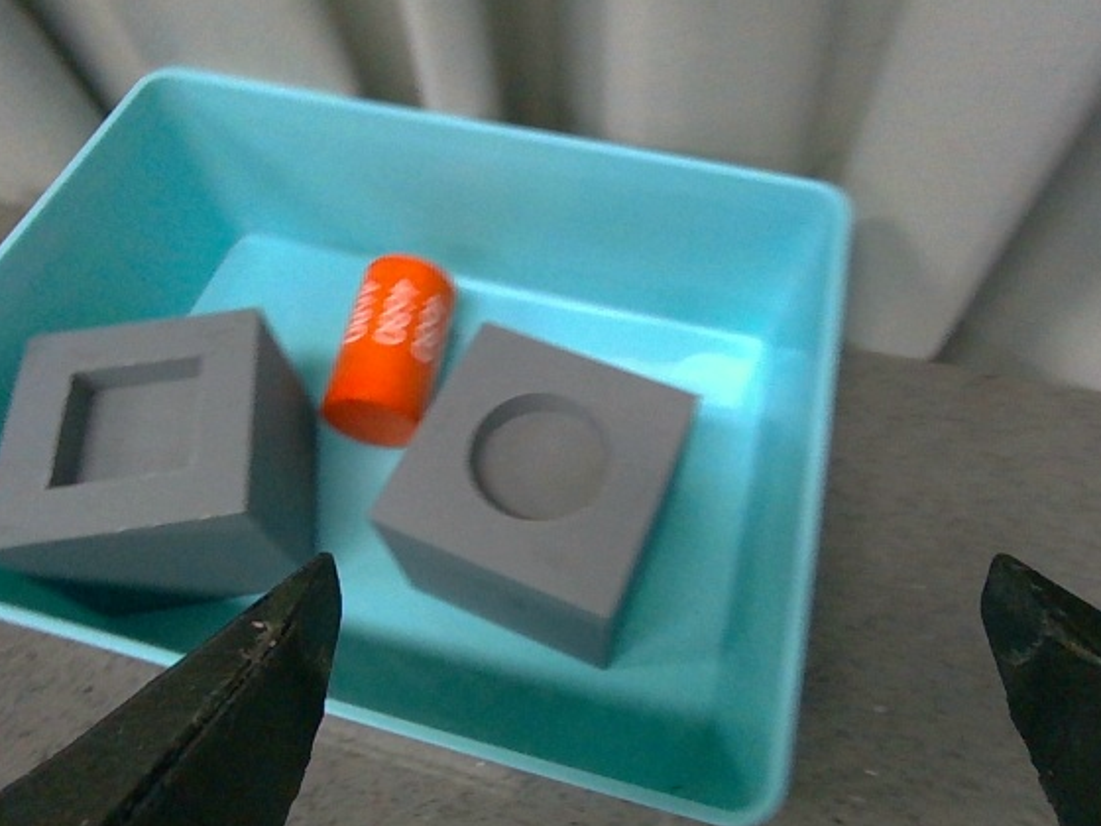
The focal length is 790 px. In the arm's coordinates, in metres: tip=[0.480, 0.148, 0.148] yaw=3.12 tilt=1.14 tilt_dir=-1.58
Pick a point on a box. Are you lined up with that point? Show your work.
Box: pixel (223, 193)
Going straight down, the gripper lands at: (620, 817)
Offset right in the image ≈ -0.201 m
Offset up in the image ≈ 0.280 m
Image right, in the arm's axes = (cos(yaw), sin(yaw)) = (cos(3.12), sin(3.12)) = (-1.000, 0.022)
Image up, in the arm's axes = (-sin(yaw), cos(yaw)) = (-0.022, -1.000)
Move = offset right * image right + offset up * image up = -0.201 * (-1.000, 0.022) + 0.280 * (-0.022, -1.000) = (0.195, -0.284) m
Target = tip + move = (0.480, 0.148) + (0.195, -0.284) = (0.675, -0.136) m
Distance to move = sqrt(0.195^2 + (-0.284)^2) = 0.345 m
Lined up (within 0.02 m)? 0.345 >= 0.02, so no
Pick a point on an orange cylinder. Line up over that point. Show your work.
Orange cylinder: pixel (390, 358)
Going straight down, the gripper lands at: (620, 817)
Offset right in the image ≈ -0.097 m
Offset up in the image ≈ 0.169 m
Image right, in the arm's axes = (cos(yaw), sin(yaw)) = (cos(3.12), sin(3.12)) = (-1.000, 0.022)
Image up, in the arm's axes = (-sin(yaw), cos(yaw)) = (-0.022, -1.000)
Move = offset right * image right + offset up * image up = -0.097 * (-1.000, 0.022) + 0.169 * (-0.022, -1.000) = (0.093, -0.171) m
Target = tip + move = (0.480, 0.148) + (0.093, -0.171) = (0.573, -0.023) m
Distance to move = sqrt(0.093^2 + (-0.171)^2) = 0.195 m
Lined up before the move (within 0.02 m)? 0.195 >= 0.02, so no
